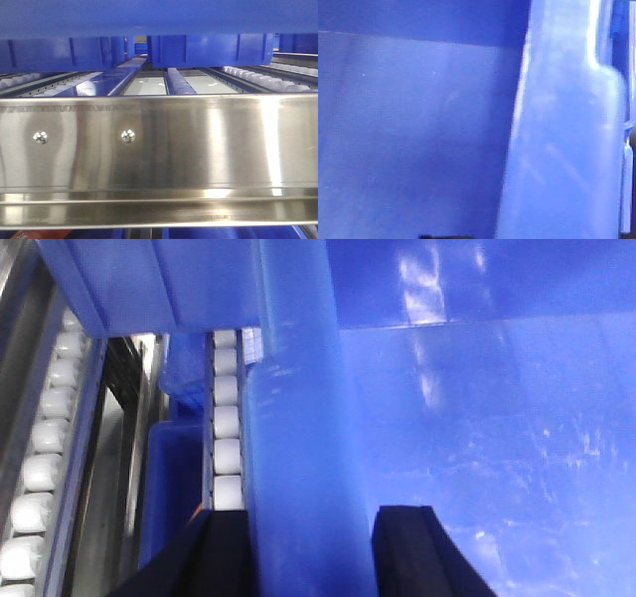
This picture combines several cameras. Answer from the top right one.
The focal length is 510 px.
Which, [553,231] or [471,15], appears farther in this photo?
[471,15]

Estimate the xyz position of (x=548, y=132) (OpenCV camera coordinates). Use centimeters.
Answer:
(1.4, 0.3, 10.0)

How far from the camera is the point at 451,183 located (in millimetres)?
282

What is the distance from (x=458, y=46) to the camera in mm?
314

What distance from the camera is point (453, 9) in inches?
11.25

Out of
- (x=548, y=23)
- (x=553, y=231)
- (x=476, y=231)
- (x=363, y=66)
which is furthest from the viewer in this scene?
(x=363, y=66)

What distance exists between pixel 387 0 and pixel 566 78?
207 mm

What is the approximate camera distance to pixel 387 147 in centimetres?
29.4

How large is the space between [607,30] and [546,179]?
4.4 cm

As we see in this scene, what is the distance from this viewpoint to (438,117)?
0.973 ft

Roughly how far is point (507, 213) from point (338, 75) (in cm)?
24.4

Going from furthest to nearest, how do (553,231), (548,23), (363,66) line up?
(363,66) → (548,23) → (553,231)

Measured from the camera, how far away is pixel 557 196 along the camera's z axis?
94 mm

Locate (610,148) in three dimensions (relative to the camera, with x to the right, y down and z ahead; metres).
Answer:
(0.026, 0.006, 0.097)

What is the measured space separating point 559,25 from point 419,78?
0.667 ft

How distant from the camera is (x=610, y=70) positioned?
4.10 inches

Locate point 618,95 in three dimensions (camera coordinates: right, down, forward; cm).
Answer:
(2.8, -0.5, 10.1)

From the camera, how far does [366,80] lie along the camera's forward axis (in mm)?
313

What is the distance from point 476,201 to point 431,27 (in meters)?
0.105

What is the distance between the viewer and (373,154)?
294 mm

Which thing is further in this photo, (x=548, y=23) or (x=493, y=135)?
(x=493, y=135)

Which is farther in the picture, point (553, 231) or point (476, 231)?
point (476, 231)
